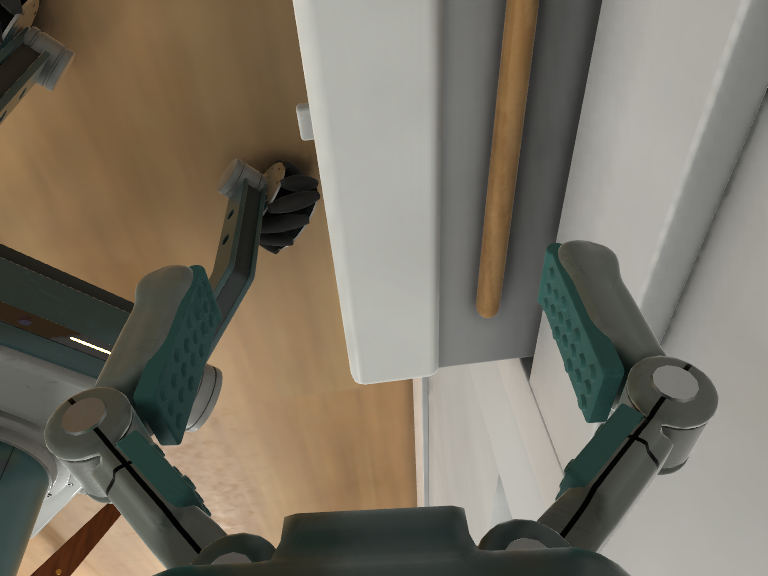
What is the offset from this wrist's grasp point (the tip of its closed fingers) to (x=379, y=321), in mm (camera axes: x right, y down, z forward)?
(-1, 20, 183)

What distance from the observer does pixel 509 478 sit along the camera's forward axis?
1.642 ft

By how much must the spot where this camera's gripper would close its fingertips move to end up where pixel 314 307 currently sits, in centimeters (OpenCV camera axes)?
(-14.2, 4.2, 102.7)

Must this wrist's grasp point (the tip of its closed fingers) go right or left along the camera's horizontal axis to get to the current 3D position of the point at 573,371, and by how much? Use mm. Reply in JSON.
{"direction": "right", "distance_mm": 36}

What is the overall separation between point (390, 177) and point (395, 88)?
0.04 m

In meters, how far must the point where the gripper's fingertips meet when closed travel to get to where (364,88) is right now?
0.12

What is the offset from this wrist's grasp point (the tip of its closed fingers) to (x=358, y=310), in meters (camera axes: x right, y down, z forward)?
(-0.012, 0.014, 0.176)

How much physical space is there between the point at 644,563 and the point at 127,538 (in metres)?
1.85

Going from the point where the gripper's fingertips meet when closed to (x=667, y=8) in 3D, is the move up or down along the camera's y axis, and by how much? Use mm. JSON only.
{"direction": "up", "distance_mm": 78}

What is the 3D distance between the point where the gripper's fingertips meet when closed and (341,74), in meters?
0.12

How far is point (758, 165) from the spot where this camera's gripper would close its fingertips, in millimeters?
114

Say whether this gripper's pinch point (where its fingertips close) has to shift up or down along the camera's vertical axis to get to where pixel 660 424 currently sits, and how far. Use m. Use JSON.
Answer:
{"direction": "down", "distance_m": 0.022}

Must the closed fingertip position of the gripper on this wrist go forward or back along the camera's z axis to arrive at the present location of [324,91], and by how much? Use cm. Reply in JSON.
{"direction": "forward", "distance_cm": 9.5}

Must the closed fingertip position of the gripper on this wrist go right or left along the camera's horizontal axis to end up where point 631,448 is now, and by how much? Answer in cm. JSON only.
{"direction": "right", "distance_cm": 3.7}

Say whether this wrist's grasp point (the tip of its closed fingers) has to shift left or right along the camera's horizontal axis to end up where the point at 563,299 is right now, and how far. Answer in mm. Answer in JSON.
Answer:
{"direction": "right", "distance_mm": 36}

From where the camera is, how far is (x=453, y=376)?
0.77 m

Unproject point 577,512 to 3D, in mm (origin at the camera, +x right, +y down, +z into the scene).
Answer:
(26, 31, 76)

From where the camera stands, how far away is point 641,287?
0.19 metres

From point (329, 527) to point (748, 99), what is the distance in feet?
0.50

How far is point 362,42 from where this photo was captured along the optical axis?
0.669ft
